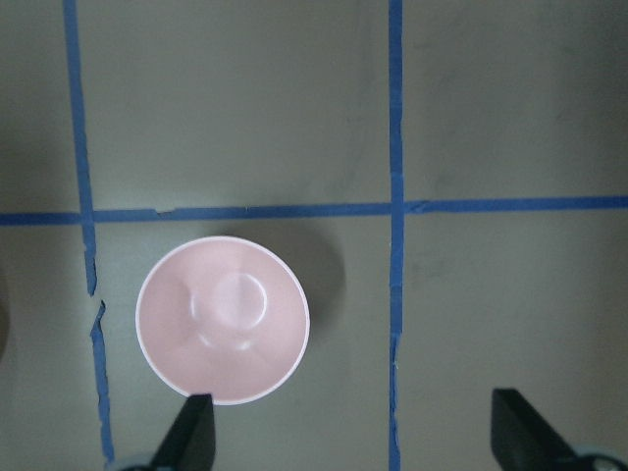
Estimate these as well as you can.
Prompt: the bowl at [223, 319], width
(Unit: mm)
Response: 118

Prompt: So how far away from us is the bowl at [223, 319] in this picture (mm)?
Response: 361

